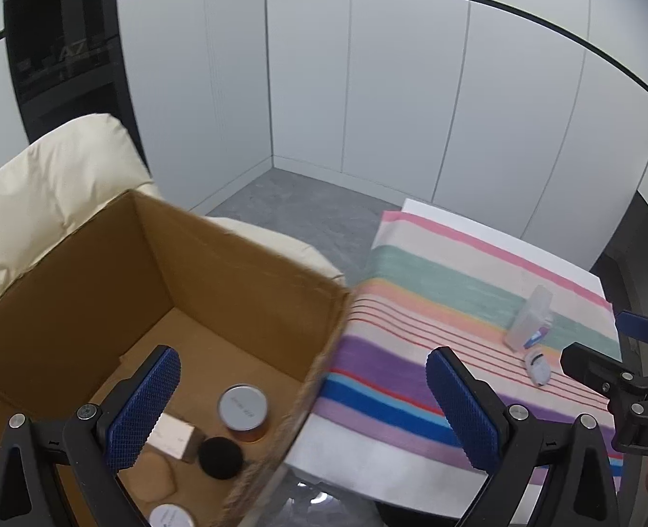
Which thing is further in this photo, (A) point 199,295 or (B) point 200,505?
(A) point 199,295

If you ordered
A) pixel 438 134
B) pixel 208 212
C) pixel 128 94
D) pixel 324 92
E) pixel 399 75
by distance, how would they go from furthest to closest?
pixel 208 212 > pixel 324 92 > pixel 438 134 > pixel 399 75 > pixel 128 94

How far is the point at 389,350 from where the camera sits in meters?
0.356

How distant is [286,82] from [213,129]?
44.2cm

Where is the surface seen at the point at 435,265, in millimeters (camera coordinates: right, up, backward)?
(188, -4, -468)

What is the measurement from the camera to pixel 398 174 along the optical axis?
1.281 m

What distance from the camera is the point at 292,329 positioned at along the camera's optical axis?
0.284 m

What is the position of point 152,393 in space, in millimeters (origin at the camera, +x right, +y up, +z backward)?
(-56, -44, -78)

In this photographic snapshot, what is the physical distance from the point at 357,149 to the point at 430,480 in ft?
4.301

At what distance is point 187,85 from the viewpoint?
34.20 inches

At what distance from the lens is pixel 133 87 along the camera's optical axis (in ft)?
2.222

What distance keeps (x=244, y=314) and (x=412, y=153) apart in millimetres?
1126

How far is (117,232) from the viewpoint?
273mm

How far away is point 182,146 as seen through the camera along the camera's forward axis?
3.262 feet

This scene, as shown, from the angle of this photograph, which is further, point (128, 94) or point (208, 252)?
point (128, 94)

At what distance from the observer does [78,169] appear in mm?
332

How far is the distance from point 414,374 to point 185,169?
3.684 feet

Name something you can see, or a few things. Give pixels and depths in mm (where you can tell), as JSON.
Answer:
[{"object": "open cardboard box", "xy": [80, 295], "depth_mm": 246}, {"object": "cream padded chair", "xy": [22, 190]}]
